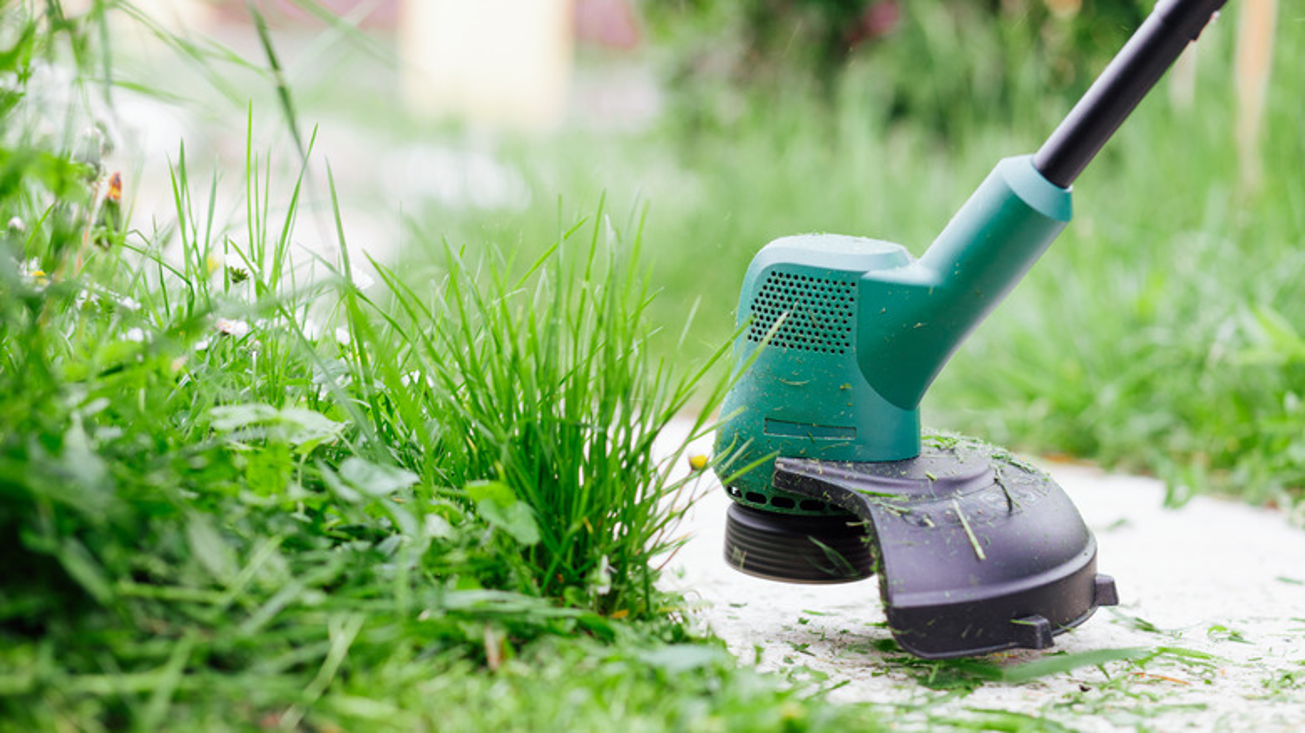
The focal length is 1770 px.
the curved green neck of trimmer breadth: 1.8 inches
the air vent grille_width: 2.2 inches
the green plastic housing at pixel [867, 333] longest dimension: 9.6 inches
sensor-to-curved green neck of trimmer distance: 38.3 inches
est. distance the black trimmer guard at pixel [966, 548] to the air vent grille at pixel [805, 313]: 6.3 inches
